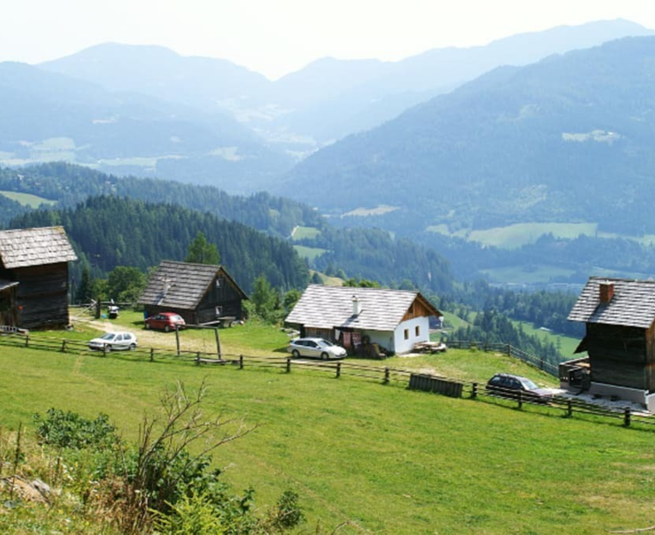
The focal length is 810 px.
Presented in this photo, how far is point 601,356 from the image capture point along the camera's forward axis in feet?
166

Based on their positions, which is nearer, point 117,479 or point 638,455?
point 117,479

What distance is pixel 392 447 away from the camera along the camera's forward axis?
31.5 m

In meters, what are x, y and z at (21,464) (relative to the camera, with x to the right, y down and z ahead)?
(-6.63, 4.28, 17.52)

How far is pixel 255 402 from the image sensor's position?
3731cm

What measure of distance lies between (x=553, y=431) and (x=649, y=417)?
5.41 metres

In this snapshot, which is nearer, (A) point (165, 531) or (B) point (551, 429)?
(A) point (165, 531)

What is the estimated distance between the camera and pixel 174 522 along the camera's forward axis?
15.4 meters

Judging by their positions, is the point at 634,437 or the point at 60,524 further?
the point at 634,437

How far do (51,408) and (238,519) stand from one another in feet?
35.7

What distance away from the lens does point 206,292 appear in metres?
70.8

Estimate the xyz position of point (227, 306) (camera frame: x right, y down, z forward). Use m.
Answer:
(-9.11, 3.57, 73.94)

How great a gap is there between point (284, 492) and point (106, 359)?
28.0 meters

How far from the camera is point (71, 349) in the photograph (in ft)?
164

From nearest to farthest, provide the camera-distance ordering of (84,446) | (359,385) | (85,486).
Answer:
(85,486), (84,446), (359,385)

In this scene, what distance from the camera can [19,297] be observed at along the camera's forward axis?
190 ft

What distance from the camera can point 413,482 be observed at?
27.2m

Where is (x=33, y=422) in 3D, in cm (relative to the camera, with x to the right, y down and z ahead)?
(-927, 488, 2550)

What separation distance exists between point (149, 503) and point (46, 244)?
46.3 m

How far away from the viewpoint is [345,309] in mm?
64125

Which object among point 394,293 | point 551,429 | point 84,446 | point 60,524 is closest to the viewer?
point 60,524

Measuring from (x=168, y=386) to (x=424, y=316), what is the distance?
101ft

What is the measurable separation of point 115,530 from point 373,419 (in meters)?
22.6
